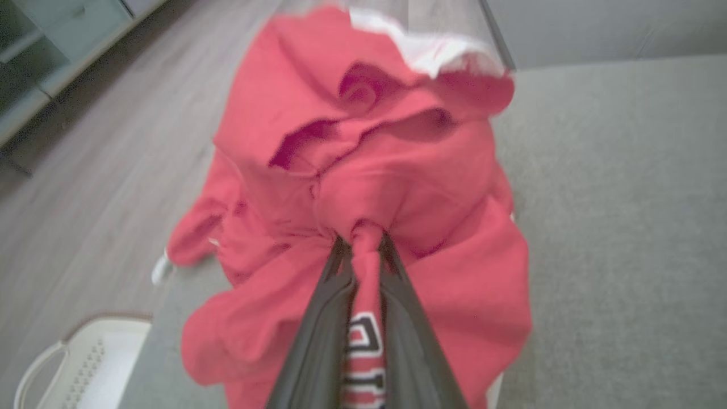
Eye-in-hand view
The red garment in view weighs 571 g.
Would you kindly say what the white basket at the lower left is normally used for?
It is normally used for holding or carrying things such as laundry.
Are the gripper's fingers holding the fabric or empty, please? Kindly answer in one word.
Holding
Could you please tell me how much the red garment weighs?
571 g
Between the surface at (166, 368) and the white basket at (85, 363), which is nearer the lens?
surface at (166, 368)
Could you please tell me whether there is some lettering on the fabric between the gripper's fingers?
Yes, there is some lettering on the fabric there.
